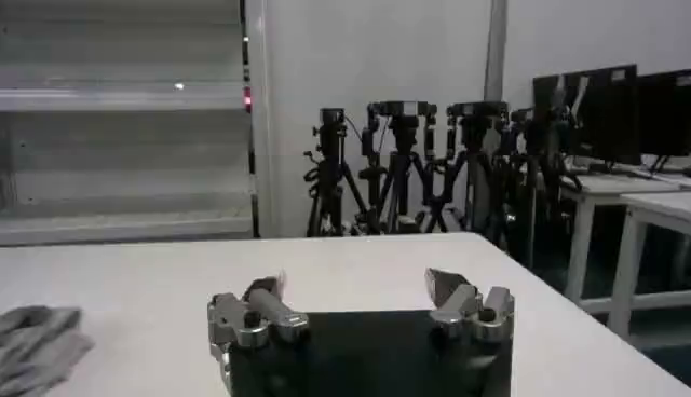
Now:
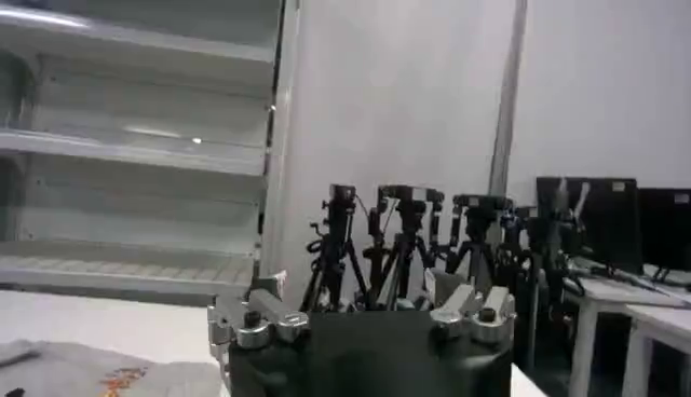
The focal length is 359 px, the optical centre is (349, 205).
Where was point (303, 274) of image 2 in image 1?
[304, 205]
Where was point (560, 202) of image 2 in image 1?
[558, 100]
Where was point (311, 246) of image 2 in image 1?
[308, 175]
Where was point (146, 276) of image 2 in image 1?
[149, 223]
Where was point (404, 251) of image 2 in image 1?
[400, 170]
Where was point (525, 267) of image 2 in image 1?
[522, 171]
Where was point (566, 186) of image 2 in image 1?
[564, 82]
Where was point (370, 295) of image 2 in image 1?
[371, 215]
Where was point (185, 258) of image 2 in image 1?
[185, 202]
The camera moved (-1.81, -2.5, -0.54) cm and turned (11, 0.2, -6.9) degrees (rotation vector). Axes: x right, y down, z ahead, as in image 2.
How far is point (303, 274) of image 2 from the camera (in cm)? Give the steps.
Same point in image 1: (304, 205)
Lens distortion: small
With the camera's turn undone = (304, 205) rotated by (-11, -0.2, 6.9) degrees = (298, 269)
Shift in x = 298 − 303 = -5 px, too small to triangulate
Depth ≈ 162.5 cm
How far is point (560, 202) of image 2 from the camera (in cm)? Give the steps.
Same point in image 1: (558, 100)
Lens distortion: small
With the camera's turn undone = (558, 100) rotated by (-11, -0.2, 6.9) degrees = (557, 196)
Shift in y = 196 − 202 = -6 px, too small to triangulate
Depth ≈ 160.6 cm
